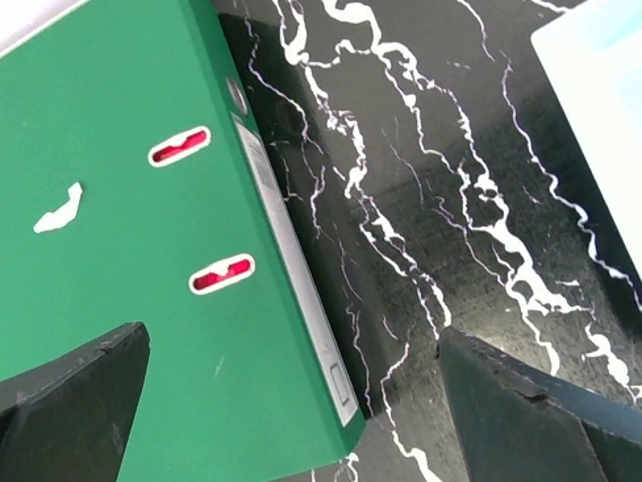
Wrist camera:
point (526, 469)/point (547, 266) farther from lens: point (547, 266)
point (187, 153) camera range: 0.299 m
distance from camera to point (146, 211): 0.303 m
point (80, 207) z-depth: 0.314 m
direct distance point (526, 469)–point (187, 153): 0.254 m
